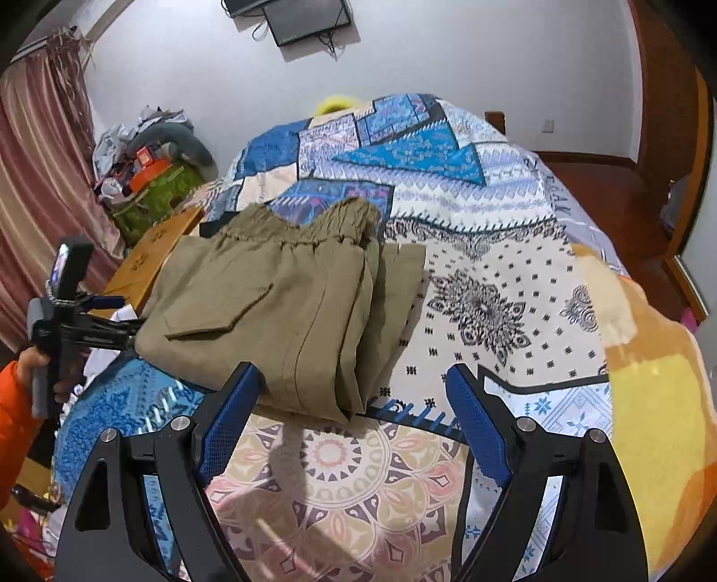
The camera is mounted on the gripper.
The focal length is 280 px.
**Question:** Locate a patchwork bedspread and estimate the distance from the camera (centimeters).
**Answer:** 493,250, 28.8 cm

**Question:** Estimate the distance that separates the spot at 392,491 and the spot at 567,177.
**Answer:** 185.7 cm.

